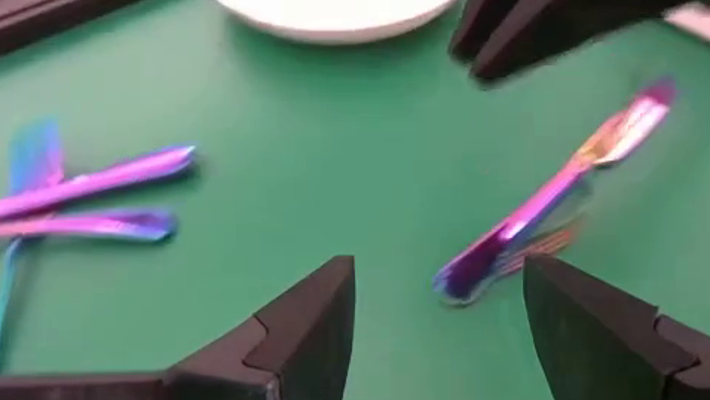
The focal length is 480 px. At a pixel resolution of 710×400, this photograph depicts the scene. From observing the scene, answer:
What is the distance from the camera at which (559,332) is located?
8.2 centimetres

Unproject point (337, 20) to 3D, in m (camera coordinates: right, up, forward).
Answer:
(-0.011, 0.125, 0.336)

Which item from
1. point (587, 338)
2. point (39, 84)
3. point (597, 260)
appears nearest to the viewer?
point (587, 338)

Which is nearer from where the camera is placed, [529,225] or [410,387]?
[410,387]

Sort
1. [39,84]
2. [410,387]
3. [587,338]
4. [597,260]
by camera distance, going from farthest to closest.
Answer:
1. [39,84]
2. [597,260]
3. [410,387]
4. [587,338]

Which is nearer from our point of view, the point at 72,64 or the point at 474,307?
the point at 474,307

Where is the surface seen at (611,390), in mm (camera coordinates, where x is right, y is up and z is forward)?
(37, -27, 67)

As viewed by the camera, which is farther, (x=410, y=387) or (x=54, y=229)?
(x=54, y=229)

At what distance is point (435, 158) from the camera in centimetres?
26.8

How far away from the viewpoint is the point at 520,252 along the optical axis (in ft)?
0.754

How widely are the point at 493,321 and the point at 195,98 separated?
21.6cm

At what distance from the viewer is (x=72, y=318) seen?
21.9 cm

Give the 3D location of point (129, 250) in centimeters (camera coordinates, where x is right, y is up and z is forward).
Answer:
(-10.7, -2.4, 23.9)

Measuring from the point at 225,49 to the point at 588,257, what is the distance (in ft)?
0.856

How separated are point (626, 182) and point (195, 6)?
31.6cm

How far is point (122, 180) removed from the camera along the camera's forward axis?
259 mm

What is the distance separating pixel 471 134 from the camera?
0.278 m

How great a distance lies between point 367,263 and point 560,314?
0.499 feet

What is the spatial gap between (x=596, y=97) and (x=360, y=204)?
0.171 meters

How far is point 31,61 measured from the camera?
326 millimetres

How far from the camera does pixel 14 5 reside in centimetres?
33.9

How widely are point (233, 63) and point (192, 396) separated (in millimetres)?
309

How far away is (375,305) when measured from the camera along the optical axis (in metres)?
0.217
